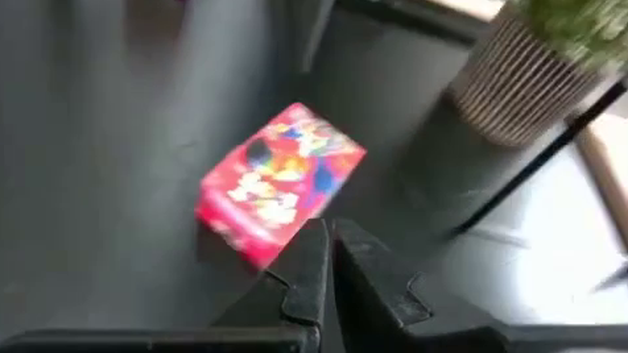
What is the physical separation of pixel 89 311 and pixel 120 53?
247 millimetres

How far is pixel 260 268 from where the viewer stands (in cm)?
30.8

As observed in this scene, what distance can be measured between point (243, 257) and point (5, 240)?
0.151 metres

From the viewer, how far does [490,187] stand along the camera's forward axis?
0.449 m

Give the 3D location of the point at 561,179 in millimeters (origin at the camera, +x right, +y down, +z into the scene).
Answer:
(282, 4, 502)

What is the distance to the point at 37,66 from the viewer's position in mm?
354

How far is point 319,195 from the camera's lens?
308 millimetres

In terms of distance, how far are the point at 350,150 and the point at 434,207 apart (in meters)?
0.114

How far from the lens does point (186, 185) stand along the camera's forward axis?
0.330 meters

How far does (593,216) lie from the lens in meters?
0.477

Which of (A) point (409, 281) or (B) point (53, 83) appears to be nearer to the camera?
(A) point (409, 281)

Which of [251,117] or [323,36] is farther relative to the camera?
[323,36]

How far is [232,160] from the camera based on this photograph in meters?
0.302

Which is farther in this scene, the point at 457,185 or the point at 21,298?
the point at 457,185

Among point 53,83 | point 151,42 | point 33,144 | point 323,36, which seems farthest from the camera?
point 323,36

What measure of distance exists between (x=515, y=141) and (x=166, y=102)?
0.388 metres

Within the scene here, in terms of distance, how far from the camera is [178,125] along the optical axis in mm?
365

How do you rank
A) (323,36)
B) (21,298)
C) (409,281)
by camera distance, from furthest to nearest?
1. (323,36)
2. (21,298)
3. (409,281)

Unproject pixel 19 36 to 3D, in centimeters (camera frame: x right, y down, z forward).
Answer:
(-26.2, -12.5, 36.8)

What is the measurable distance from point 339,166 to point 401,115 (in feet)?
0.582

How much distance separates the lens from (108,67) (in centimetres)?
38.0

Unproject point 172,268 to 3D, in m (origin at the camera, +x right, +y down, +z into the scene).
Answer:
(-0.095, 0.061, 0.287)

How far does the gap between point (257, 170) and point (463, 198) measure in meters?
0.223
